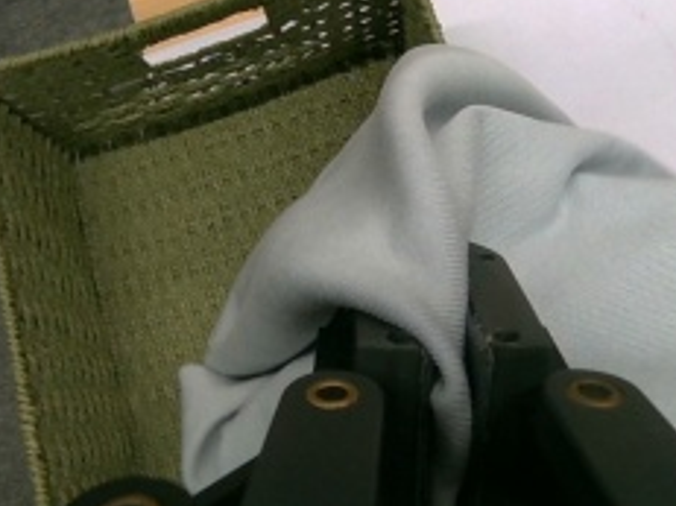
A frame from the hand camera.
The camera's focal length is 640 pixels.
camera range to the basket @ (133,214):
17.4 inches.
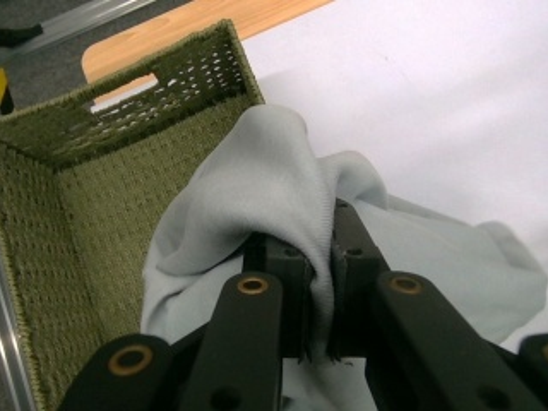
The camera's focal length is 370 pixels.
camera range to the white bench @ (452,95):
16.8 inches.
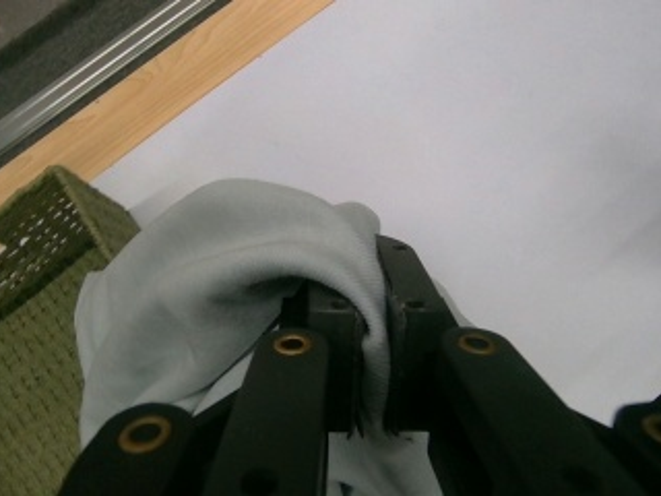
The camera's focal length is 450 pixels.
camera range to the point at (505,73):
18.6 inches.
